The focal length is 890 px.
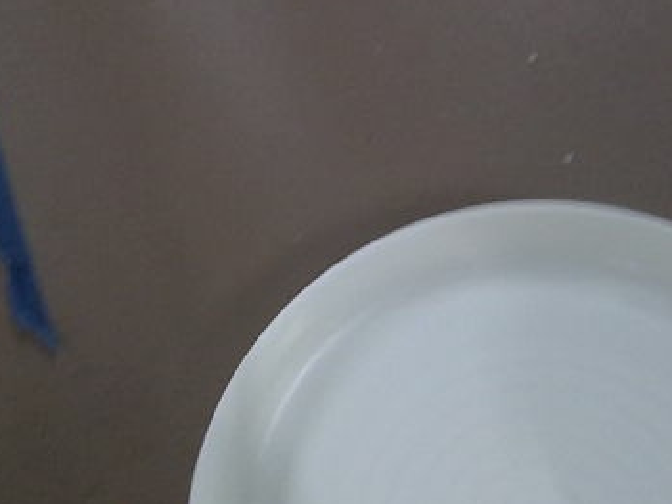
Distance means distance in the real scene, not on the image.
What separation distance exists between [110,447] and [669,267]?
6.47 inches

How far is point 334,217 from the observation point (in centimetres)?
26.5

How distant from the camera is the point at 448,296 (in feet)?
0.81

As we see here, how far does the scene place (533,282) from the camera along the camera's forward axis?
24.7cm

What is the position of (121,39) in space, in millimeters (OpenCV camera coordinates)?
(-65, -65, 283)

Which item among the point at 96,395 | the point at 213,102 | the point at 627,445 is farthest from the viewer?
the point at 213,102

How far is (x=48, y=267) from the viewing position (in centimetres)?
26.6

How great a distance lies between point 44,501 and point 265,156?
11.7 centimetres

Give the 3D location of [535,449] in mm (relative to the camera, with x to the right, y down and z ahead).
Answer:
(54, 53, 236)

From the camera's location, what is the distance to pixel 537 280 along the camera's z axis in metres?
0.25

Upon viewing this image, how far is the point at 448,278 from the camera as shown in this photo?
248mm

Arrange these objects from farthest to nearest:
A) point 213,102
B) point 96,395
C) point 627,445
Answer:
point 213,102, point 96,395, point 627,445

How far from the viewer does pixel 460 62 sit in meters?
0.27

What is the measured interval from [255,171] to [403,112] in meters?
0.05

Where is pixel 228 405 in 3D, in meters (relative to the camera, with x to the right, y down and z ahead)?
(-0.029, 0.041, 0.240)

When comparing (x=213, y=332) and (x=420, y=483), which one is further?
(x=213, y=332)

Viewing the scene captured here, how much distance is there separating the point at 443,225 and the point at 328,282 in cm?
3.6

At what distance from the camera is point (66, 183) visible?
0.27 meters

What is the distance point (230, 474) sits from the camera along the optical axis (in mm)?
236

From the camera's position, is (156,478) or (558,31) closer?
(156,478)

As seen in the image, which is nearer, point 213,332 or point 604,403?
point 604,403

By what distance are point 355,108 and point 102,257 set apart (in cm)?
8.7

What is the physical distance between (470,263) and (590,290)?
0.113 feet
